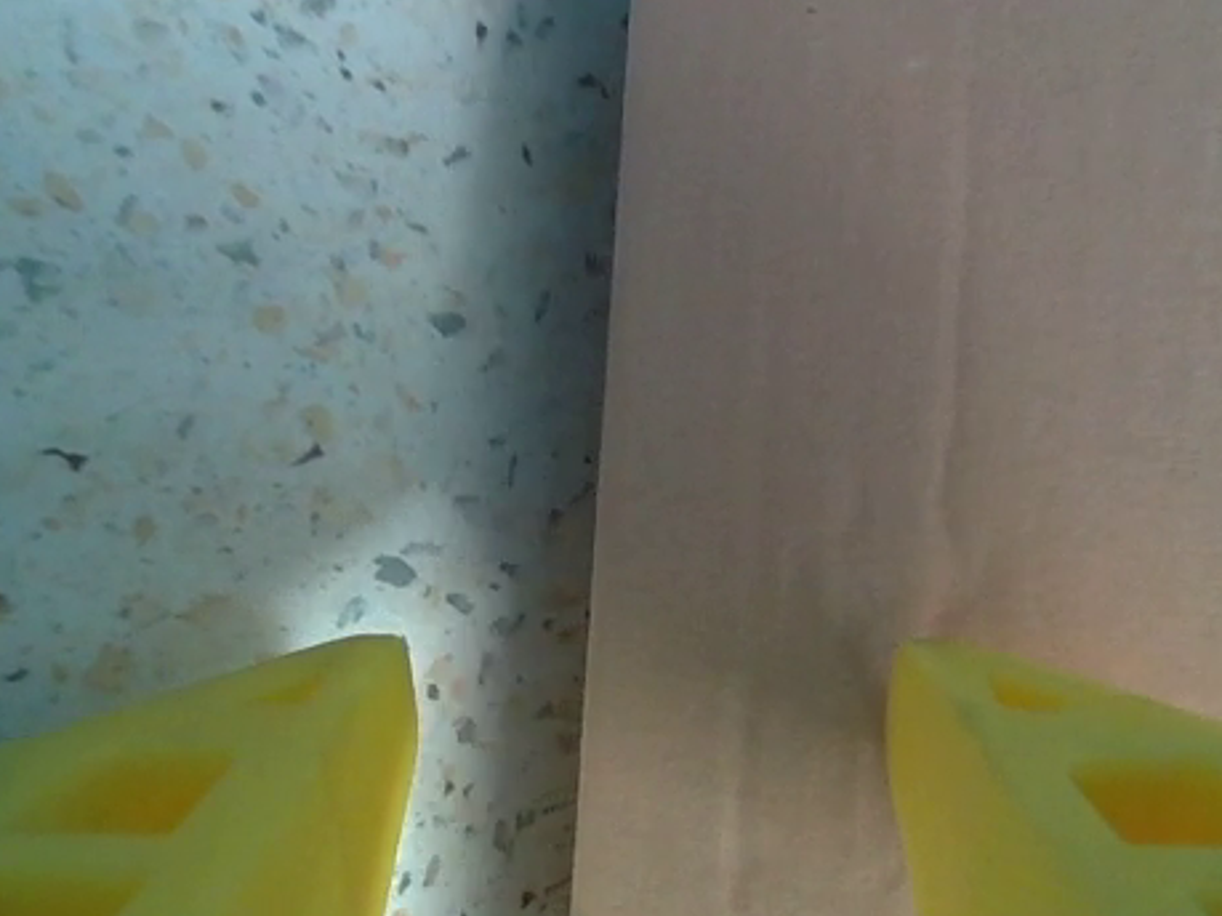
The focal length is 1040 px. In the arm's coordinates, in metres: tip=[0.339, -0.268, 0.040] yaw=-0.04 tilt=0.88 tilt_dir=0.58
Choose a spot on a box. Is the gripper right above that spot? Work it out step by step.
Box: pixel (1052, 264)
Spot straight below the gripper: (596, 670)
Gap right in the picture ≈ 0.021 m
Gap up in the picture ≈ 0.038 m
Picture right, in the arm's axes = (cos(yaw), sin(yaw)) = (cos(-0.04), sin(-0.04)) = (0.999, -0.040)
Picture up, in the arm's axes = (-sin(yaw), cos(yaw)) = (0.040, 0.999)
Move = gap right × picture right + gap up × picture up = 0.021 × (0.999, -0.040) + 0.038 × (0.040, 0.999) = (0.022, 0.037) m
Goal = tip + move = (0.339, -0.268) + (0.022, 0.037) = (0.361, -0.231) m
Length of the move = √(0.022² + 0.037²) = 0.043 m
Lined up (within 0.02 m)? 0.043 ≥ 0.02, so no
